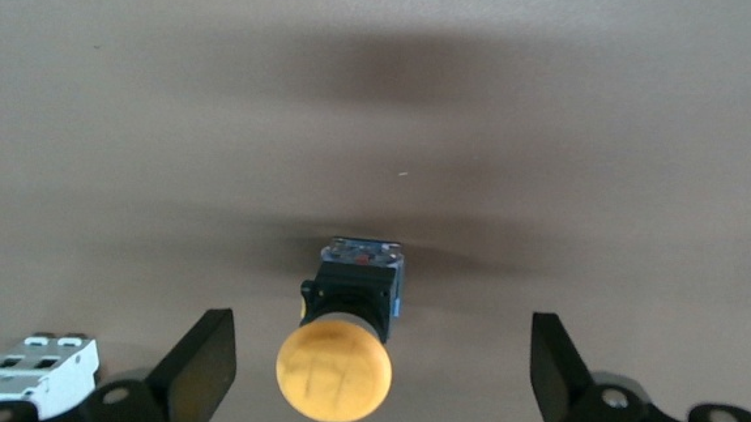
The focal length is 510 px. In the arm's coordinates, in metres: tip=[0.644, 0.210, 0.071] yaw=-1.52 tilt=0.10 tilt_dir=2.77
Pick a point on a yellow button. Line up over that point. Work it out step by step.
Yellow button: pixel (332, 365)
Going straight down, the gripper lands at: (403, 236)
Gap right in the picture ≈ -0.019 m
Gap up in the picture ≈ -0.013 m
Picture right, in the arm's axes = (cos(yaw), sin(yaw)) = (cos(-1.52), sin(-1.52)) = (0.051, -0.999)
Picture up, in the arm's axes = (-sin(yaw), cos(yaw)) = (0.999, 0.051)
Move = gap right × picture right + gap up × picture up = -0.019 × (0.051, -0.999) + (-0.013) × (0.999, 0.051) = (-0.014, 0.018) m
Goal = tip + move = (0.644, 0.210) + (-0.014, 0.018) = (0.630, 0.228) m
Distance to move = √((-0.014)² + 0.018²) = 0.023 m
Already lined up (within 0.02 m)? 0.023 ≥ 0.02, so no
